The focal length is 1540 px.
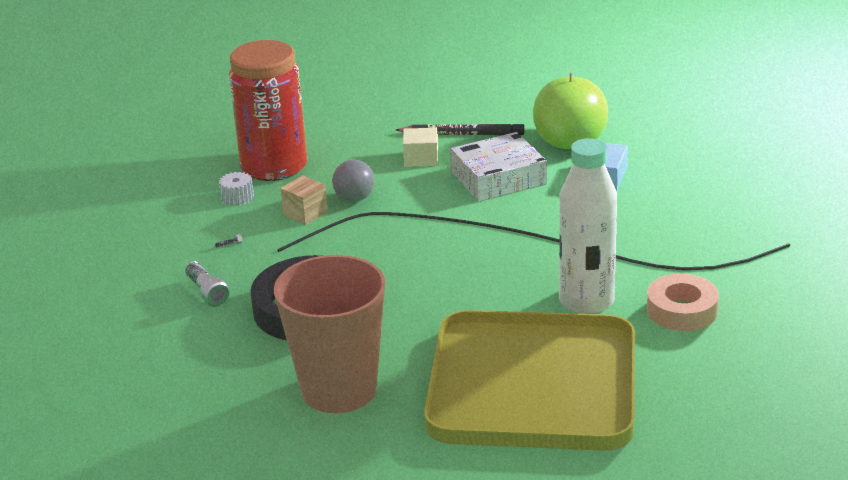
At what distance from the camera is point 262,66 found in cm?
152.9

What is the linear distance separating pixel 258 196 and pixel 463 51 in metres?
0.392

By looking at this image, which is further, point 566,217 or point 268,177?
point 268,177

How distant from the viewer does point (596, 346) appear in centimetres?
132.6

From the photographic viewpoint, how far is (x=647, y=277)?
55.82 inches

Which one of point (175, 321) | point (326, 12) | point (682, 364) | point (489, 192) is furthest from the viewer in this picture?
point (326, 12)

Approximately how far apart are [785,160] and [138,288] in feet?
2.198

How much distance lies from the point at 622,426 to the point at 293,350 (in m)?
0.271

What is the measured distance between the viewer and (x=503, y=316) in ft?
4.452

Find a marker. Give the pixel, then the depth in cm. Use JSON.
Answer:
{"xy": [471, 129], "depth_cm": 165.9}

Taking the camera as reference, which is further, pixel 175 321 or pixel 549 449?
pixel 175 321

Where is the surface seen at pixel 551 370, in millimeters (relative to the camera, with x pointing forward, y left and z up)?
(1300, -108, -110)

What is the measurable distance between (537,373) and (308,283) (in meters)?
0.207

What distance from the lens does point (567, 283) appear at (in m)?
1.366

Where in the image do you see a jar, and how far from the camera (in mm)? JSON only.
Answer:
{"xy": [268, 110], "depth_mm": 1550}

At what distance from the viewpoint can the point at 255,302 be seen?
1.368 meters

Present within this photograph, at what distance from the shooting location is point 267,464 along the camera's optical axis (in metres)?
1.217

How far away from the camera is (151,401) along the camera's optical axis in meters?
1.292

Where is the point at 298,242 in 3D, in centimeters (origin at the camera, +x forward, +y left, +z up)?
(149.4, 12.2, -0.2)
